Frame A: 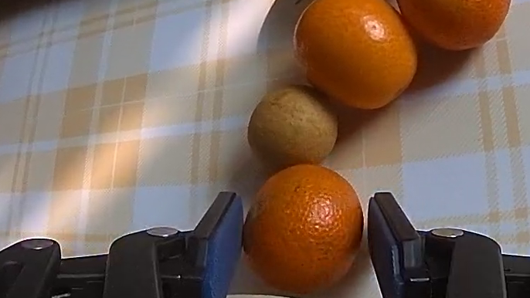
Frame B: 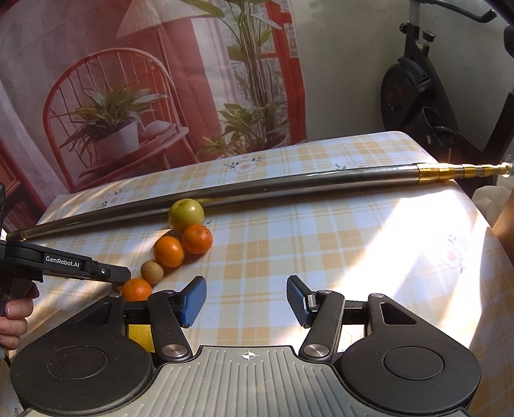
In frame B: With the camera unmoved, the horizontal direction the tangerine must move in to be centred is right.
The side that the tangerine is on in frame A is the right.
